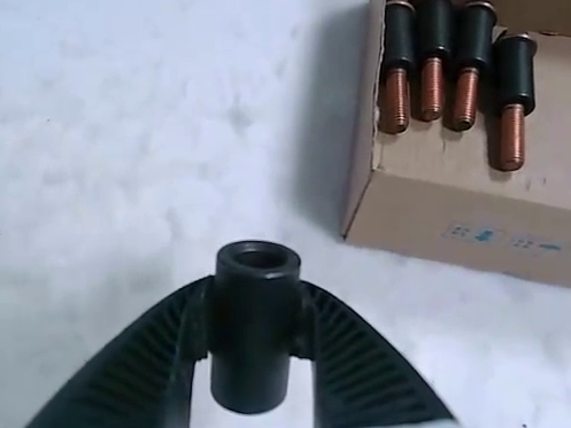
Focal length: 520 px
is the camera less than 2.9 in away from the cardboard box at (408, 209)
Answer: nope
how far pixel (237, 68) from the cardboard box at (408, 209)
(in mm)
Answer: About 124 mm.
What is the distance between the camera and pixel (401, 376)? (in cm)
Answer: The camera is 9.6 cm from pixel (401, 376).
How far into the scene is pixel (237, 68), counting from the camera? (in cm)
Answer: Close to 25.3 cm.
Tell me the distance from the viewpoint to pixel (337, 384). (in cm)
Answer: Somewhere near 9.4 cm.
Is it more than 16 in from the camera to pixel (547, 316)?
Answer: nope
